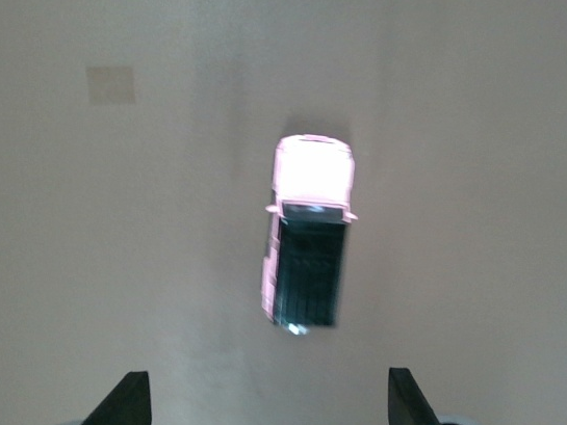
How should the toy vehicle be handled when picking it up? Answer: Grip it gently across its two long sides so it doesn't roll away or get scratched.
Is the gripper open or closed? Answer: Open, fingers apart
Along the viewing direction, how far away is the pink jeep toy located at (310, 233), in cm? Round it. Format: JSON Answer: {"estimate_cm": 24}
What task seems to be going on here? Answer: The gripper seems to be lining up to pick up a pink toy car from a plain surface.
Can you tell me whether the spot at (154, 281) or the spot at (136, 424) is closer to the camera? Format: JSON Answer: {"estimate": "spot at (136, 424)"}
